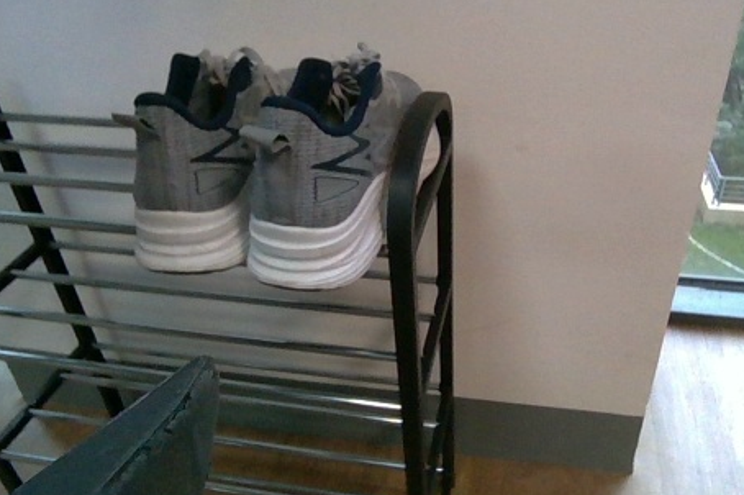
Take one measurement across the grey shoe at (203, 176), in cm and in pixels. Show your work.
Physical size ≈ 13.9 cm
Edges: (194, 58), (210, 269)
Apparent size = sqrt((210 - 194)^2 + (269 - 58)^2) = 212 px
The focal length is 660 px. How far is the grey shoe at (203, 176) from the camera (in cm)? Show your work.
Distance = focal length * physical size / apparent size = 660 * 13.9 / 212 = 43.3 cm
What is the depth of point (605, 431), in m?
0.831
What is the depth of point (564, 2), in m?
0.525
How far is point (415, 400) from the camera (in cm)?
45.8
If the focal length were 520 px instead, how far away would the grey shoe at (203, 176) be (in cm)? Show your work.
Distance = focal length * physical size / apparent size = 520 * 13.9 / 212 = 34.1 cm
